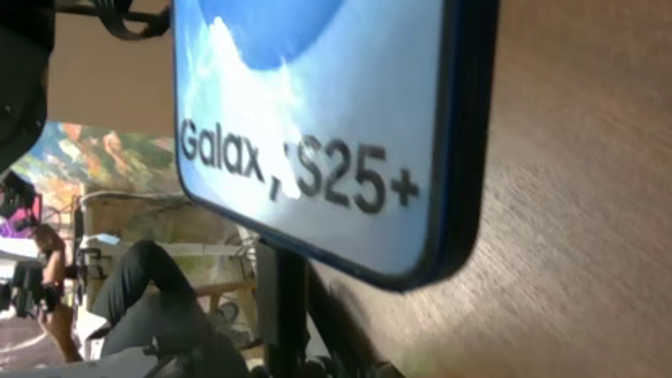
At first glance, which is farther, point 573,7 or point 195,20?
point 573,7

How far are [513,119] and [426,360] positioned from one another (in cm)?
17.5

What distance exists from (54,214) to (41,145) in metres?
0.34

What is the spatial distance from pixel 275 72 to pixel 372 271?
3.4 centimetres

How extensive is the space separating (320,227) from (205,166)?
37 millimetres

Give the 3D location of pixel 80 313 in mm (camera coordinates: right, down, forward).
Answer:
(-960, 471, 1882)

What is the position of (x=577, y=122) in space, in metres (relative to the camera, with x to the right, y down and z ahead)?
(0.127, -0.035, 0.294)

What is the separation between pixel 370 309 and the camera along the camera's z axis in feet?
1.43

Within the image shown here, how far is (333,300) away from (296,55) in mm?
425

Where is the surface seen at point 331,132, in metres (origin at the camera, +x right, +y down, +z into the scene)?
(-0.001, -0.008, 0.071)

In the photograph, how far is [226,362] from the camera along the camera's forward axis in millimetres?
356

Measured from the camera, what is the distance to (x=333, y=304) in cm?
48.3

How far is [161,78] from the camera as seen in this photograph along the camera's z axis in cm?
77.8

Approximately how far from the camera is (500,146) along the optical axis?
33.5 cm

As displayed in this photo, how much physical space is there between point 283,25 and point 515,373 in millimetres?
291

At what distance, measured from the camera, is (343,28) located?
0.07 metres

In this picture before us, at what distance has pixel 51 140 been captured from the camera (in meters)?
2.31

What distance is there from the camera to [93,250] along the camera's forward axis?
6.689 feet

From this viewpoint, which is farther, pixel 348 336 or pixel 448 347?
pixel 348 336

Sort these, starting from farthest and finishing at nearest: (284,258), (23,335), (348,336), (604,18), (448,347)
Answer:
1. (23,335)
2. (348,336)
3. (448,347)
4. (604,18)
5. (284,258)

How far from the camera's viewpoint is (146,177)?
8.313ft

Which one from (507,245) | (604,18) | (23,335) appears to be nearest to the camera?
(604,18)

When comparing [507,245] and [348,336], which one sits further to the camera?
[348,336]
